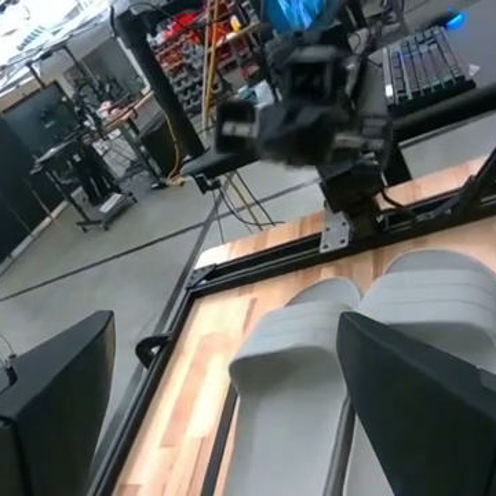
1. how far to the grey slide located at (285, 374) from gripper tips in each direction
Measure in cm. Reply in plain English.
6.9 cm to the right, 16.2 cm down and 21.1 cm forward in the hand's frame.
